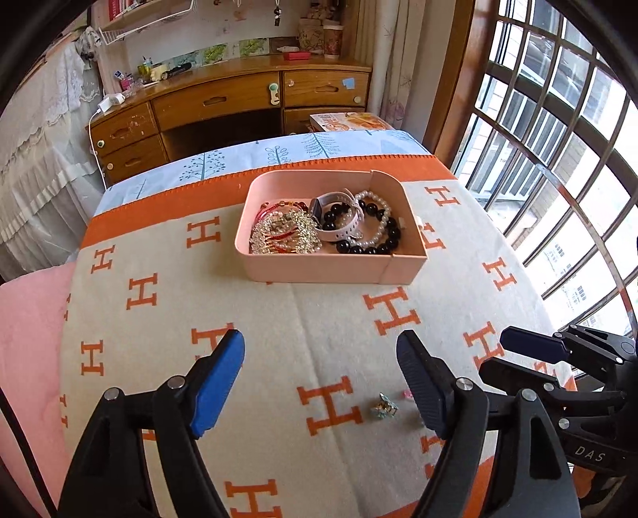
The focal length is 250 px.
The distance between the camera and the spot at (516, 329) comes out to 0.132 m.
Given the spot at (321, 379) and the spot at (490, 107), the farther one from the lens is the spot at (490, 107).
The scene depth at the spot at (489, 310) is 0.232 m.
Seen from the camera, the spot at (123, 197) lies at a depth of 0.327 m.
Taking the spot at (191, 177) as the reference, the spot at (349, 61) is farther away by 0.376 m.
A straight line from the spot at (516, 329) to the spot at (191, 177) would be 0.460 m long.
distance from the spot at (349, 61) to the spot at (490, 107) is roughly 0.580 m
